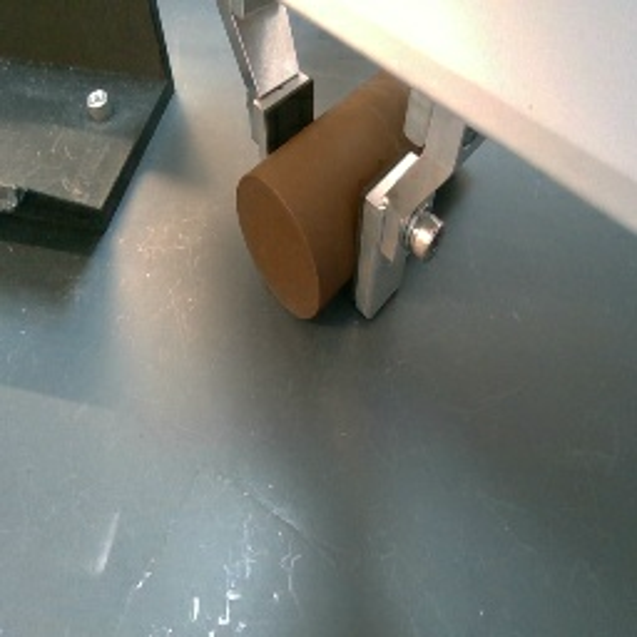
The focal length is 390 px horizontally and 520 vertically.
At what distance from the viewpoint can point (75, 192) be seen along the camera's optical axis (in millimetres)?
156

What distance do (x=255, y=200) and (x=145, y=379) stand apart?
0.187ft

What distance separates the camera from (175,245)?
153 mm

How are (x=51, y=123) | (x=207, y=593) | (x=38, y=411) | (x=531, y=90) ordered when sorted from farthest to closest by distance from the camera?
(x=51, y=123), (x=38, y=411), (x=207, y=593), (x=531, y=90)

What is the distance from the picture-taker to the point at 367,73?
20.9cm

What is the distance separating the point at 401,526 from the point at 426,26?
9.3 centimetres

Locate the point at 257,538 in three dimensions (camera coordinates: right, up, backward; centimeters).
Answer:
(-1.5, -4.6, -10.7)

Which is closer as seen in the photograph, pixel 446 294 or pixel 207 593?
pixel 207 593

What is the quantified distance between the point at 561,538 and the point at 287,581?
77 mm

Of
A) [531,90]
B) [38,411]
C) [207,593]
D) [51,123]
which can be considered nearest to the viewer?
[531,90]

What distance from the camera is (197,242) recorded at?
0.154m

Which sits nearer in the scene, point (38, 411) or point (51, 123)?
point (38, 411)

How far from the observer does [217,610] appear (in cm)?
9.9

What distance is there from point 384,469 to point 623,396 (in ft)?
0.273

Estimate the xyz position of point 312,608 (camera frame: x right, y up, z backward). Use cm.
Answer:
(0.0, -5.6, -10.0)

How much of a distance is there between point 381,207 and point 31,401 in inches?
4.67

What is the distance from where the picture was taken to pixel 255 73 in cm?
12.4

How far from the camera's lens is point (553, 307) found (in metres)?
0.143

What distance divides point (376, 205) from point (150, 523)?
92 millimetres

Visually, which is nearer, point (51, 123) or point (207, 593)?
point (207, 593)

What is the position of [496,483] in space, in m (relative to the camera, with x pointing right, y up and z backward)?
(0.055, -0.037, -0.114)

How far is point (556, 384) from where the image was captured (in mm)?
129

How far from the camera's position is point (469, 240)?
0.514ft
